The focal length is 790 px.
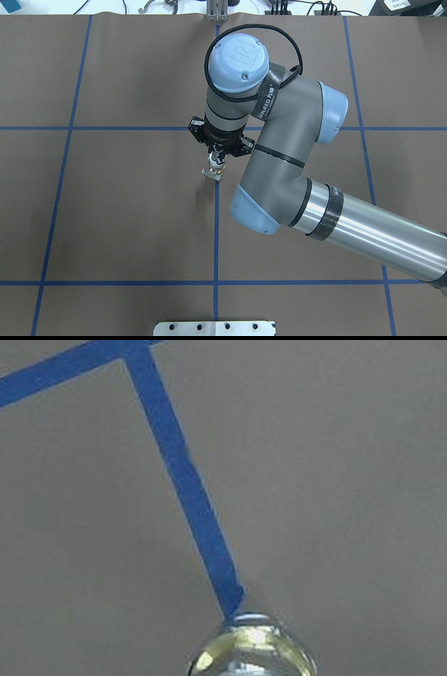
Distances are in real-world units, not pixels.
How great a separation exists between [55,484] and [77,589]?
0.039m

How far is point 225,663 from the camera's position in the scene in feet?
0.752

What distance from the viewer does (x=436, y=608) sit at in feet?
0.916

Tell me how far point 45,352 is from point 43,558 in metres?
0.075

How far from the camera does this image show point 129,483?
282mm

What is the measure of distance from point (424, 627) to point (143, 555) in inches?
3.97

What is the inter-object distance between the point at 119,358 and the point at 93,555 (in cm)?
7.2

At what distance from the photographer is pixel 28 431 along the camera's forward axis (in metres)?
0.283

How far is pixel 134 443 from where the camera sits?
11.05 inches

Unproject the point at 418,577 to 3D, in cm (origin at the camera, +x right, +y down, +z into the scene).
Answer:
(6.7, 2.4, 27.9)

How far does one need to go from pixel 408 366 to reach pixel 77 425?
0.386ft

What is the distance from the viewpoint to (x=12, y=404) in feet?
0.926

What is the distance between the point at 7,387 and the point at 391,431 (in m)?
0.137

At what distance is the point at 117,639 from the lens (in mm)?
289

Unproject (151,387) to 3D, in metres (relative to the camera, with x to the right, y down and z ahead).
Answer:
(-0.026, -0.043, 0.278)

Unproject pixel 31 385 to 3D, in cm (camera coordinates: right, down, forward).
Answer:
(-6.9, -4.4, 28.0)

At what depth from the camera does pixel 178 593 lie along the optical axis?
285mm

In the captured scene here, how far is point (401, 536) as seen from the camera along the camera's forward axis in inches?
10.93
